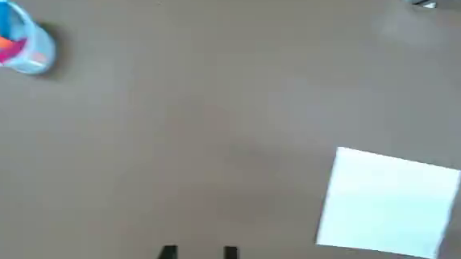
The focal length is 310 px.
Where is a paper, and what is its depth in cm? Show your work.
Position in the image: (388, 204)
Edge pixels: (380, 250), (398, 159)
Apparent span = √((398 - 380)² + (250 - 159)²) = 93 px
True span ≈ 20.7 cm
Distance = focal length × true span / apparent span = 310 × 20.7 / 93 = 69.0 cm
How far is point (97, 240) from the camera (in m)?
0.580
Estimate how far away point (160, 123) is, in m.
0.567
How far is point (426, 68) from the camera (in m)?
0.647
